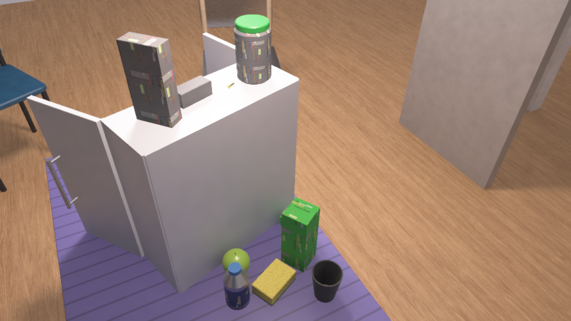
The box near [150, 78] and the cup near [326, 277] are sixty-five centimetres apart.
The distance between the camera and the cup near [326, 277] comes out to one hundred eight centimetres.
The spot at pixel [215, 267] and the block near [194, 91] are fifty centimetres apart.
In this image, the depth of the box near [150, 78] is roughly seventy-eight centimetres.
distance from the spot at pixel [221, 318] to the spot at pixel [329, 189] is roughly one hundred thirty-two centimetres
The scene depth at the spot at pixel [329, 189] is two hundred twenty-six centimetres.
